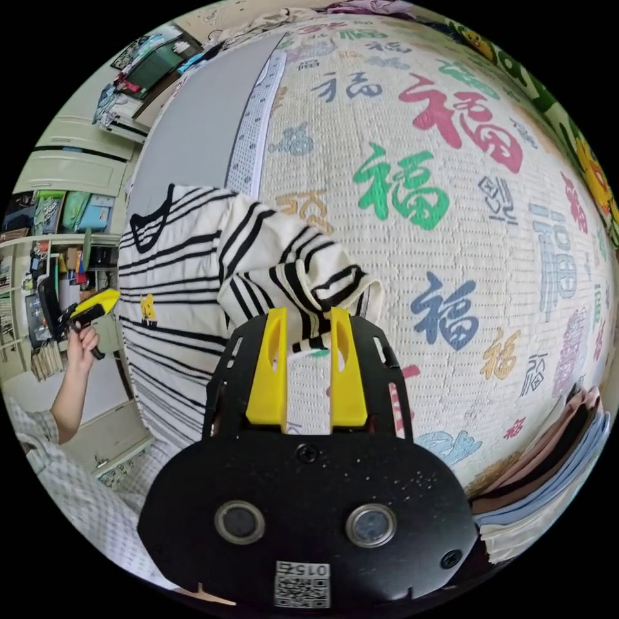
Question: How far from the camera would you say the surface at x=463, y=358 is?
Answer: around 7.1 inches

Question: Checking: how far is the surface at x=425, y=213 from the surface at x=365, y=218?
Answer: around 3.0 inches

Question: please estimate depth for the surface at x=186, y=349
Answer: around 11.9 inches

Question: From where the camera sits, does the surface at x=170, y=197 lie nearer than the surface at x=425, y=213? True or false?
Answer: false

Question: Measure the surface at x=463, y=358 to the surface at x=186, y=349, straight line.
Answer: around 17.9 inches

